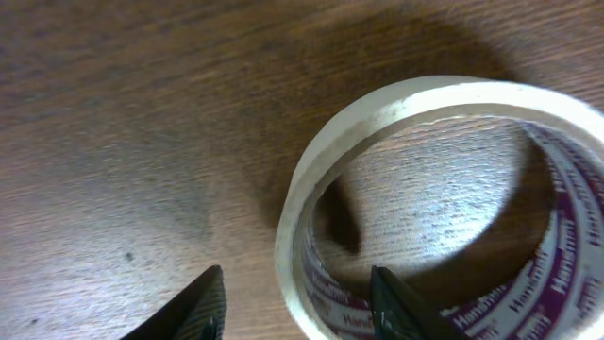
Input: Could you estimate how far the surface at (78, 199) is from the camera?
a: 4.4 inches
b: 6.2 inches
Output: a
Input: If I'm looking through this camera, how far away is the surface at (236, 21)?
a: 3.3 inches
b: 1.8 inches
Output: a
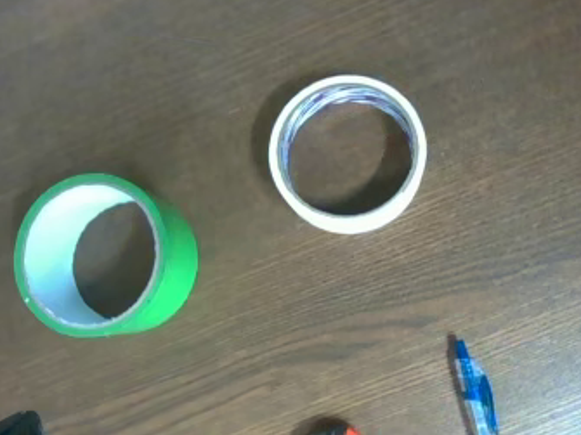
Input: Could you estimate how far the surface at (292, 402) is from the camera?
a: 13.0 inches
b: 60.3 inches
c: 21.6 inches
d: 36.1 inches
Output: a
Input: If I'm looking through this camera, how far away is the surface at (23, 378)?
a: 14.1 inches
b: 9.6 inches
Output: a
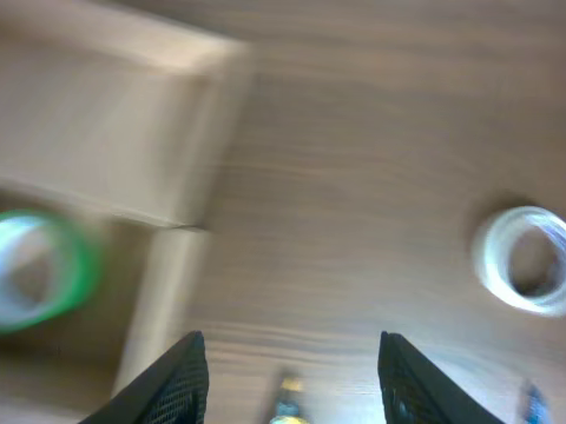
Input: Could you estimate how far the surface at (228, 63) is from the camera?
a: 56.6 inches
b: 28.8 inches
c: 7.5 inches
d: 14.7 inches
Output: d
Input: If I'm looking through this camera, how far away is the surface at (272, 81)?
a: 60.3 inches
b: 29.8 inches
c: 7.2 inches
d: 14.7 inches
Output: d
